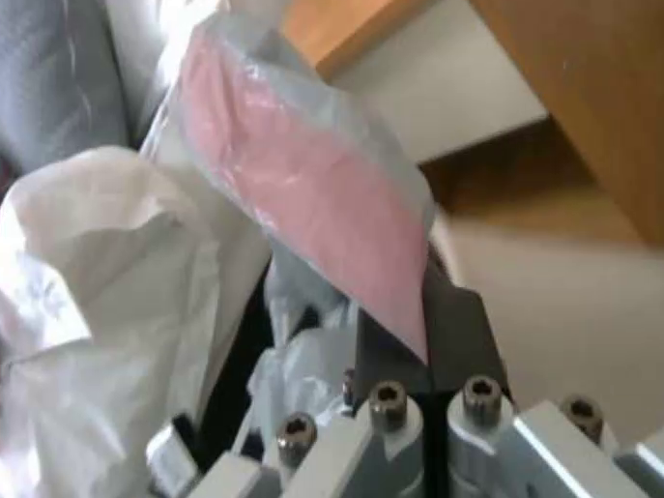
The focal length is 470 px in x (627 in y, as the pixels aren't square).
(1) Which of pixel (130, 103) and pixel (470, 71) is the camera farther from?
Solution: Pixel (130, 103)
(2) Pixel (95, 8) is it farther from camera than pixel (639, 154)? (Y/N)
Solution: Y
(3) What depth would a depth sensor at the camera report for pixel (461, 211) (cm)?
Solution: About 80 cm
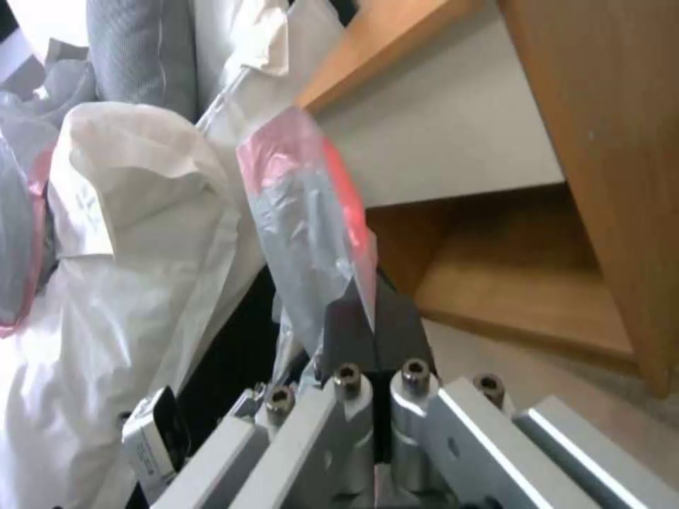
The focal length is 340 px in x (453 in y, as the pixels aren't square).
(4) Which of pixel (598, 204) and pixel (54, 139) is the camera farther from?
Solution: Pixel (54, 139)
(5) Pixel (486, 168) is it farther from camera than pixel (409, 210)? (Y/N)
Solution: N
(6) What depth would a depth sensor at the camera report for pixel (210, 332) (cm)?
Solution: About 54 cm
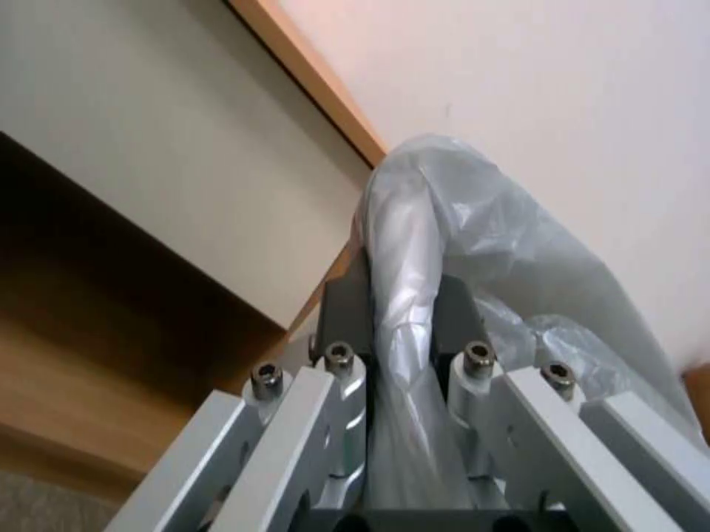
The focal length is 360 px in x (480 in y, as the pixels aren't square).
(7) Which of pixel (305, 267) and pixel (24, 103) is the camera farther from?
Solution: Pixel (305, 267)
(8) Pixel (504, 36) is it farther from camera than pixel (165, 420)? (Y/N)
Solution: Y
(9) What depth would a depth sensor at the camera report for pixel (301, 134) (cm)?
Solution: About 28 cm
